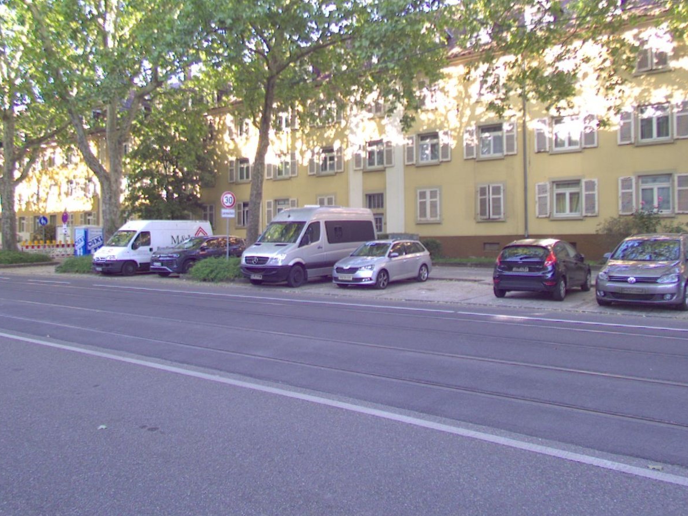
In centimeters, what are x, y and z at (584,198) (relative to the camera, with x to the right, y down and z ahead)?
(1051, -256, 2598)

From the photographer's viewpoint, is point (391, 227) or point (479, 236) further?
point (391, 227)

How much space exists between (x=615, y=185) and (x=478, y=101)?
24.4 ft

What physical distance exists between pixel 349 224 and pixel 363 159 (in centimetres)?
1253

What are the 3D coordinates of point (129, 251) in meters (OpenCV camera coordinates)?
(-9.01, -0.26, 23.90)

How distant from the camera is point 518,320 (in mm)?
10389

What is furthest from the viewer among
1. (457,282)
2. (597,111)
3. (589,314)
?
(597,111)

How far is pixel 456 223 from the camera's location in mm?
29571

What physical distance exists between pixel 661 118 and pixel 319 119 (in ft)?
48.6

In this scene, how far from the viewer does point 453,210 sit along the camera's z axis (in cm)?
2961

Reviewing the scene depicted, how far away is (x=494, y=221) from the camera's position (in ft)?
93.2

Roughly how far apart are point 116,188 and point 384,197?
1394 centimetres

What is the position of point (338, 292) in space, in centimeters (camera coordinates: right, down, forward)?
(-18, 99, 1714)

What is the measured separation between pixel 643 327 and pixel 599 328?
35.1 inches

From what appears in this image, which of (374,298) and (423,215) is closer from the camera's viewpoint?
(374,298)

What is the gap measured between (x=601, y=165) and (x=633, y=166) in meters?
1.22

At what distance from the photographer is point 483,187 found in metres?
28.6

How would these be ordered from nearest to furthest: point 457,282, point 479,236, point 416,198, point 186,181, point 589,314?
1. point 589,314
2. point 457,282
3. point 479,236
4. point 416,198
5. point 186,181

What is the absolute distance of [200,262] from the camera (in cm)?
2301

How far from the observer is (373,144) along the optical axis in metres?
32.8

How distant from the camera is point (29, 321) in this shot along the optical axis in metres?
10.0

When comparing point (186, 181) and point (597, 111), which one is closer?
point (597, 111)

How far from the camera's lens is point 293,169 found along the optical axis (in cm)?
3559
